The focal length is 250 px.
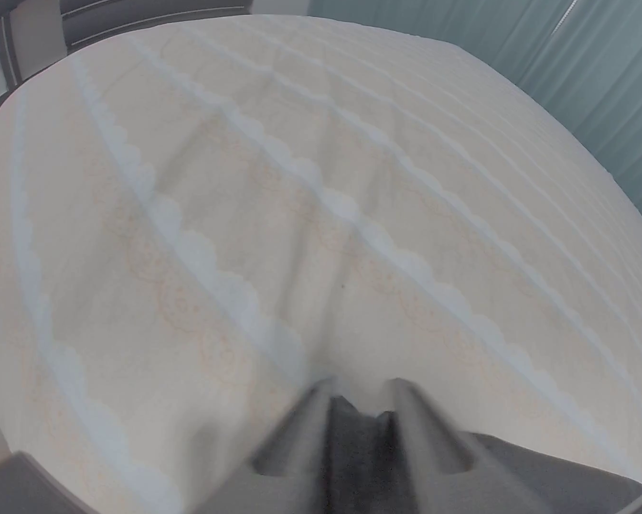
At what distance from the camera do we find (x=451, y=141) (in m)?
0.210

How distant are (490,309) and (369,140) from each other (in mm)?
147

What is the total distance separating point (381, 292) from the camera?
0.116 m

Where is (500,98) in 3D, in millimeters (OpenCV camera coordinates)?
(388, -364, 405)

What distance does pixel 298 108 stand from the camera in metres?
0.182

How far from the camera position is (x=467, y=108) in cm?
28.2

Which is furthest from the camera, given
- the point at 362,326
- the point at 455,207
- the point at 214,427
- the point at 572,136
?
the point at 572,136

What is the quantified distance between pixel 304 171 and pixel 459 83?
1.379 feet

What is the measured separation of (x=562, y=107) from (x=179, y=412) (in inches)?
66.19

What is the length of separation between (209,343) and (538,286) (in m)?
0.208

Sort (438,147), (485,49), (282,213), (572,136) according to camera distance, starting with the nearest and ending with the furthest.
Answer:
(282,213) < (438,147) < (572,136) < (485,49)

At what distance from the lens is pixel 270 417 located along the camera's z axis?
8.3 centimetres

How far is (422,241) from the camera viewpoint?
0.138 m

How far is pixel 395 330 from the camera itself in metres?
0.108

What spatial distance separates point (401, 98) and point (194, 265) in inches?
10.36

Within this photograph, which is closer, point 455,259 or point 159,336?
point 159,336

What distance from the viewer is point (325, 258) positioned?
12.0cm

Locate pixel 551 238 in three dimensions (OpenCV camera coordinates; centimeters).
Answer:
(21.8, -1.9, 17.3)

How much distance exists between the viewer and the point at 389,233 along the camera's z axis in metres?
0.136

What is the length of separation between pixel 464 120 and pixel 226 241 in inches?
11.98

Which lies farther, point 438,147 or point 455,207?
point 438,147

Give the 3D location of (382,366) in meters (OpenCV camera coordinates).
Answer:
(0.025, 0.047, 0.098)
